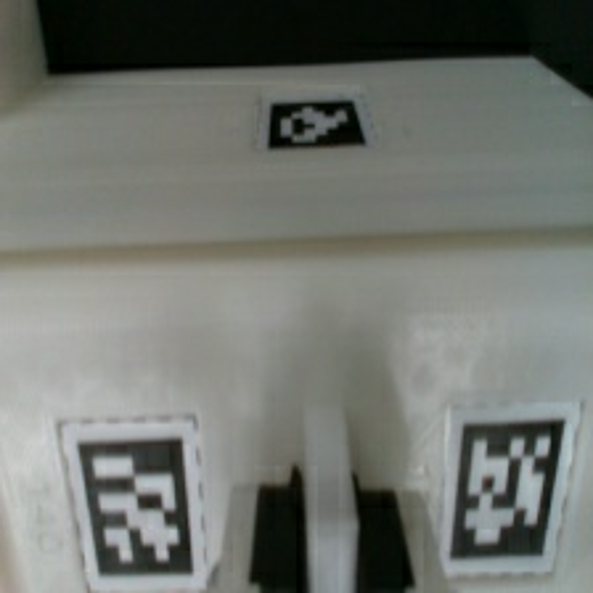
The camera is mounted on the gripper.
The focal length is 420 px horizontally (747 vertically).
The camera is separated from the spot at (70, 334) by 6.3 centimeters.
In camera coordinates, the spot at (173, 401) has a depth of 6.7 centimeters.
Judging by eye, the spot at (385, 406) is 7.0 centimeters from the camera.
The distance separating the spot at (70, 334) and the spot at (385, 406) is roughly 5.0 centimeters.
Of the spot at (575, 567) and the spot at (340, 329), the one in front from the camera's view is the spot at (340, 329).
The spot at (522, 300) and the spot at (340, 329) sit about 3.2 centimeters from each other.
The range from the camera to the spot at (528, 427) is 7.9 centimeters.
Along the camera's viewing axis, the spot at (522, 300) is 7.2 centimeters out.
